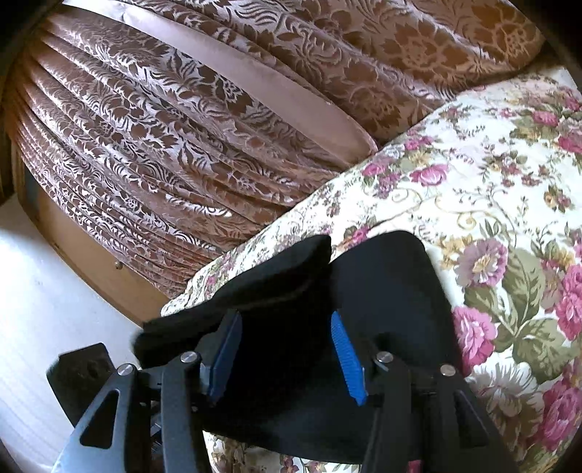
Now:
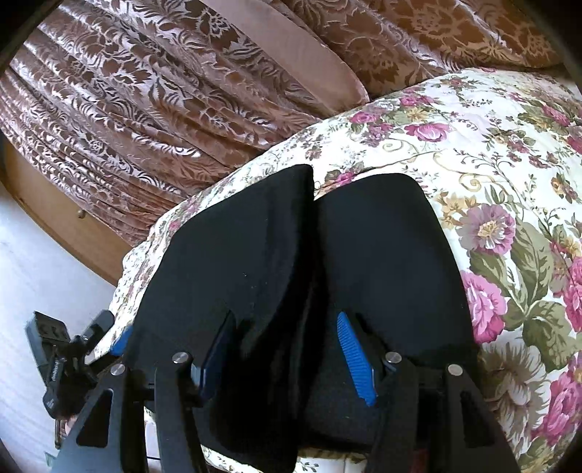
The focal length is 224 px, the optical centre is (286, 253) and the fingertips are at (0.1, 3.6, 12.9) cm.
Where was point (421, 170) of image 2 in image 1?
[424, 217]
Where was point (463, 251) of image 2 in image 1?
[459, 288]
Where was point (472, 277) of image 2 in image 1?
[466, 310]
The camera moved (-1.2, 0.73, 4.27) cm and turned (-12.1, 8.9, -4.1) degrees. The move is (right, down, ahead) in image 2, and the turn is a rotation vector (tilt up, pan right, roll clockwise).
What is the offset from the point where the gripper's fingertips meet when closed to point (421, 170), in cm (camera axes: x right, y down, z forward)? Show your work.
Same point in image 1: (424, 217)
Lens distortion: too large to triangulate
Depth by eye: about 20.0 cm
Right of the camera: about 14.7 cm
Down from the camera: about -9.0 cm
From the fingertips = (right, down, depth) - fingertips = (14.7, -9.0, 20.0) - (0.1, 3.6, 12.9) = (14.6, -12.6, 7.1) cm
Between the fingers? no
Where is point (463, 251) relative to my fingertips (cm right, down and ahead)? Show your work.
Same point in image 1: (459, 288)
Lens distortion: large, but it has little effect on this depth
Corrected for the turn = (459, 288) rotated by (12.1, -8.9, 4.1) degrees = (406, 249)
Shift in x = 406 - 463 = -57 px
Pixels from centre = 406 - 286 = 120 px
Depth = (focal length * move right - pixels from centre * move ahead) / shift = (224 * (-1.2) - 120 * 4.27) / (-57) = (-268.8 - 512.4) / (-57) = -781.2 / (-57) = 13.7 cm
Right of the camera: about 14.2 cm
Down from the camera: about -0.2 cm
From the fingertips = (right, down, depth) - fingertips = (14.2, -0.2, 13.7) - (0.1, 3.6, 12.9) = (14.1, -3.8, 0.8) cm
Between the fingers? no
